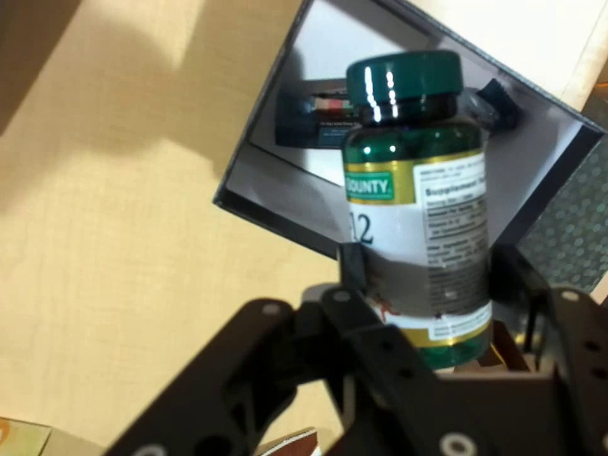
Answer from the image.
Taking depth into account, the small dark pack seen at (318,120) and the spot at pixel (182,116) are 94 mm apart.
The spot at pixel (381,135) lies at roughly 146 mm from the camera.
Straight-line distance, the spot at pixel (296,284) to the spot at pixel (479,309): 251 mm.
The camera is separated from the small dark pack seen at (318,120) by 311 mm.
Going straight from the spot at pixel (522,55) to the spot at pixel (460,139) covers 213 mm.
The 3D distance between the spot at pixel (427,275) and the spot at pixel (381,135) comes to 48 mm.
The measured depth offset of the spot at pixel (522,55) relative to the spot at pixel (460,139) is 164 mm.
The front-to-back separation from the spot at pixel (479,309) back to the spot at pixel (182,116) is 173 mm.
